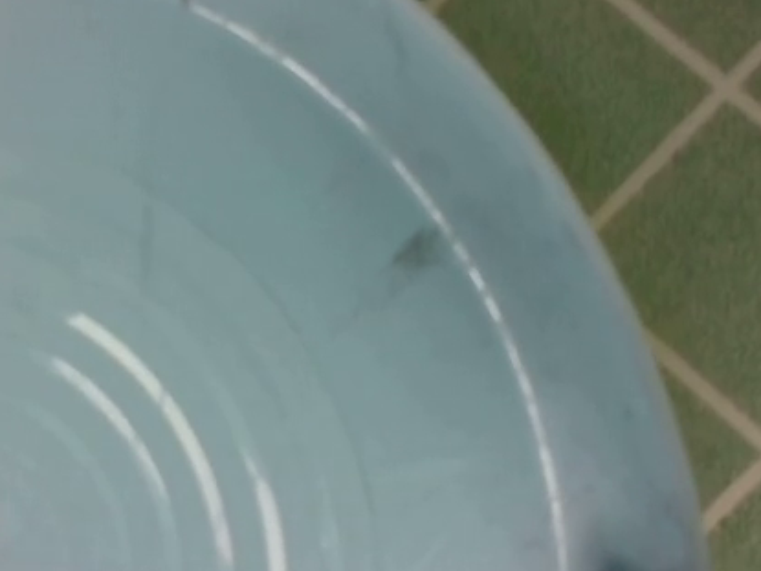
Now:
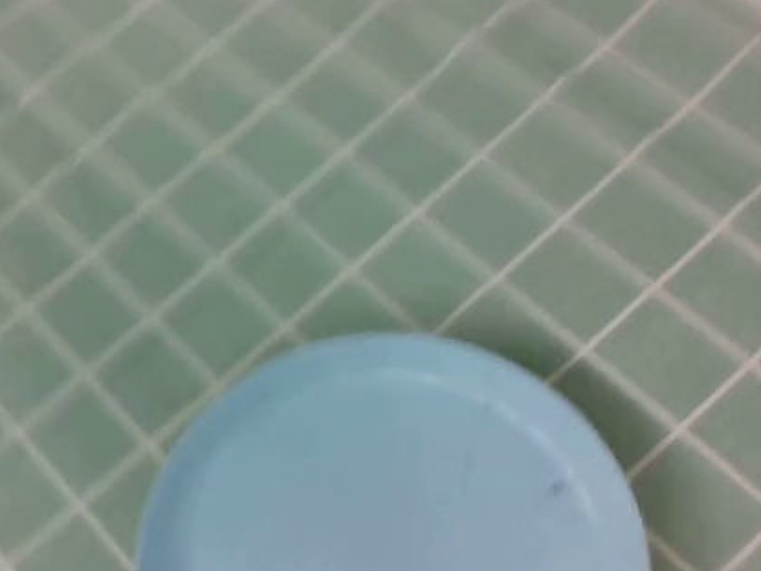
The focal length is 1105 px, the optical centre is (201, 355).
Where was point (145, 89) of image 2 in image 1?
out of view
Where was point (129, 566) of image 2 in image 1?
out of view
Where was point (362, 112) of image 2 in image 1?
out of view
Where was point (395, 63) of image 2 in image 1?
out of view
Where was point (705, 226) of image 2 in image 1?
out of view
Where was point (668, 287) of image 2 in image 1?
out of view
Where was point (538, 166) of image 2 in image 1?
out of view
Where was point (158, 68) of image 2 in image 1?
out of view
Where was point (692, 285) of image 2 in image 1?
out of view
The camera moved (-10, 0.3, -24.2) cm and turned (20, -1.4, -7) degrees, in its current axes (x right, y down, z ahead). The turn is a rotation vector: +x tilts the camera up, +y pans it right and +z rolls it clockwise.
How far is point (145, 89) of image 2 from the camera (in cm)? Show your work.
In image 1: out of view, so can't triangulate
Depth by eye ≈ 55.5 cm
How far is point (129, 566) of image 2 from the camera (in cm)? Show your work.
In image 1: out of view, so can't triangulate
Depth by eye ≈ 46.7 cm
